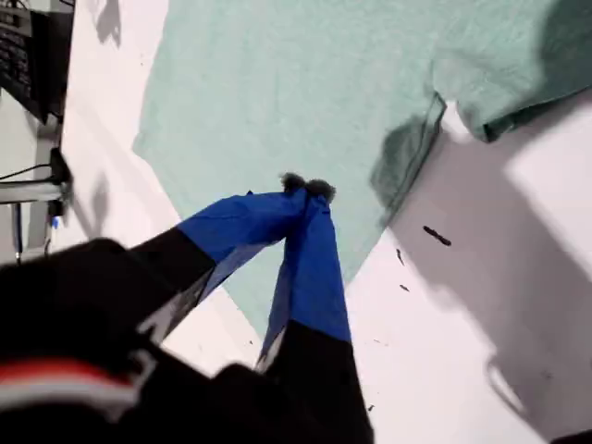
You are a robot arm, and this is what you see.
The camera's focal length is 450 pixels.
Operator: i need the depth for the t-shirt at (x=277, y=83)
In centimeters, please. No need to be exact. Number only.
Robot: 27
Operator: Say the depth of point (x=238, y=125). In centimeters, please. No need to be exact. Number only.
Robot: 31
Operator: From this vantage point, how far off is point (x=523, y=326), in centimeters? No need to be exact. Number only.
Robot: 19
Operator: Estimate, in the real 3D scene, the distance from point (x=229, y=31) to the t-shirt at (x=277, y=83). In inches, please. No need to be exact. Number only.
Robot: 2
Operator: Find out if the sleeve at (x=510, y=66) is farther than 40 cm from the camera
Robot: no
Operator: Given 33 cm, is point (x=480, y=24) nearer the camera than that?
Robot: yes
